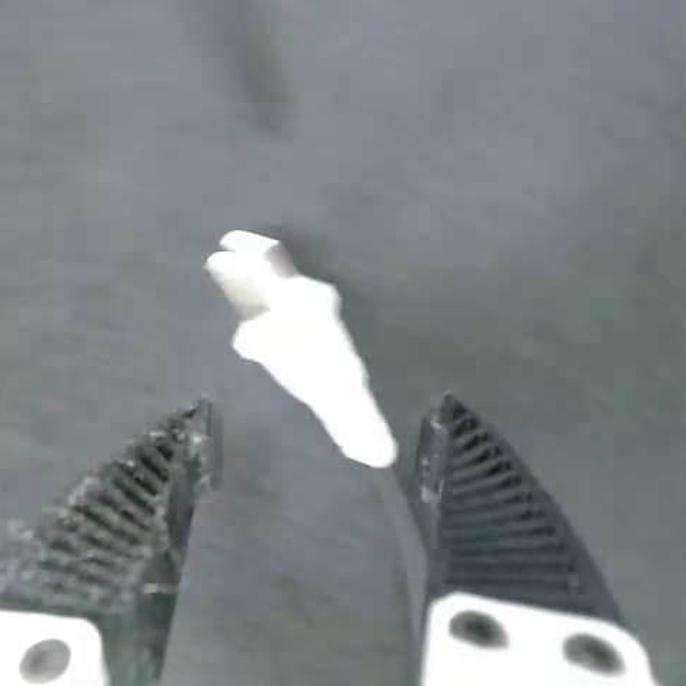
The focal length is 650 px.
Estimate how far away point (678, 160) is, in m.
0.14
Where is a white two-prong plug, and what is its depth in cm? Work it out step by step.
Position in the image: (290, 332)
Edge pixels: (216, 253), (378, 408)
Size in the image = sqrt((378 - 216)**2 + (408 - 253)**2) = 224 px
Physical size ~ 5.3 cm
Depth = focal length * physical size / size in the image = 650 * 5.3 / 224 = 15.4 cm
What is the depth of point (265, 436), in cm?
15.6
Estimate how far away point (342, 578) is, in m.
0.17
